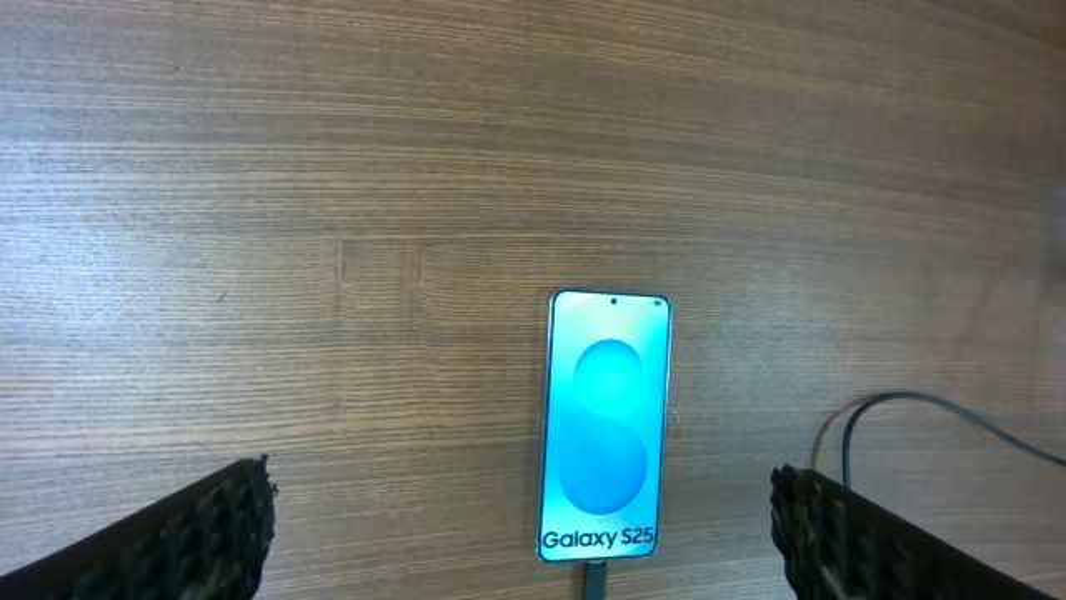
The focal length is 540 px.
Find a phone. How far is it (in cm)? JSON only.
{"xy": [608, 325], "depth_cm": 29.3}
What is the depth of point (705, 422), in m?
0.32
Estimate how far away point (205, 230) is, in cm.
24.9
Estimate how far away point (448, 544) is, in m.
0.28
